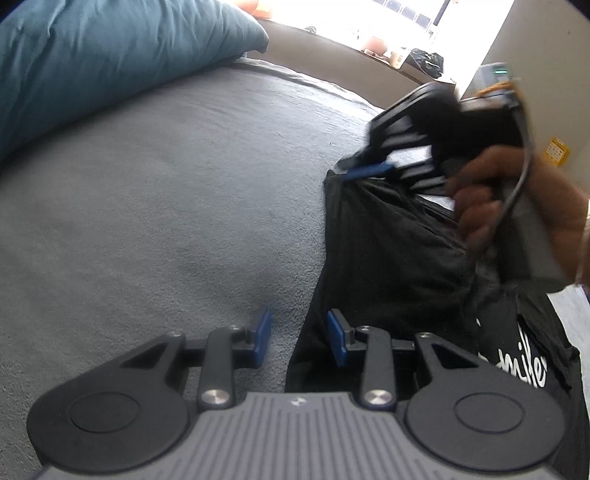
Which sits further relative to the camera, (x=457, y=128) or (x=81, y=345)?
(x=457, y=128)

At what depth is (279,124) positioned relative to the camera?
35.2cm

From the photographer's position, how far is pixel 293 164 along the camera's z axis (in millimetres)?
293

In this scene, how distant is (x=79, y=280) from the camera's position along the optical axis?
0.427 feet

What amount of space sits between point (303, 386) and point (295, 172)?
21.5cm

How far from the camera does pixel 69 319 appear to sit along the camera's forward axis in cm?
11.3

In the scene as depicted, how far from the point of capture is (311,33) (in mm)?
1016

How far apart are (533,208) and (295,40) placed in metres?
1.34

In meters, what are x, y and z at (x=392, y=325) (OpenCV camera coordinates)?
(0.058, 0.047, 0.162)

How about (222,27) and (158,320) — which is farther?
(222,27)

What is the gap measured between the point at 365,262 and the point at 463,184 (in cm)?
9.6

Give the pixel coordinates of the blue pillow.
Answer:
(92, 55)

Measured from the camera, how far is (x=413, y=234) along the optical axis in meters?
0.23

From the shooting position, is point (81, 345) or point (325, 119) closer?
point (81, 345)

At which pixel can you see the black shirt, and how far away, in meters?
(398, 259), 0.203 meters

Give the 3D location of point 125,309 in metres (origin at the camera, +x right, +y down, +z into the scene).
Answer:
(-0.101, 0.034, 0.133)

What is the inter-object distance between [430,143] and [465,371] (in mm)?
186

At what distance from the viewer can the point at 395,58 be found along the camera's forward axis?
1170 mm

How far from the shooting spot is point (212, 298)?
0.527 ft

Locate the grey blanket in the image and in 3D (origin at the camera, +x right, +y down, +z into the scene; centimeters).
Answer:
[166, 192], at (-11.1, -4.8, 20.4)
